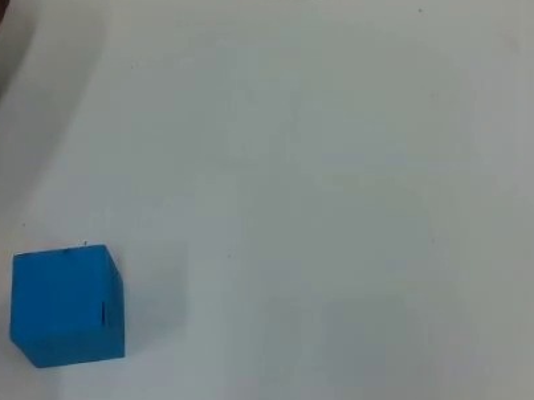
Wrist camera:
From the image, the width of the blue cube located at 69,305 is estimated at 2.6 in.
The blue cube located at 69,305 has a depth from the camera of 17.0 in.
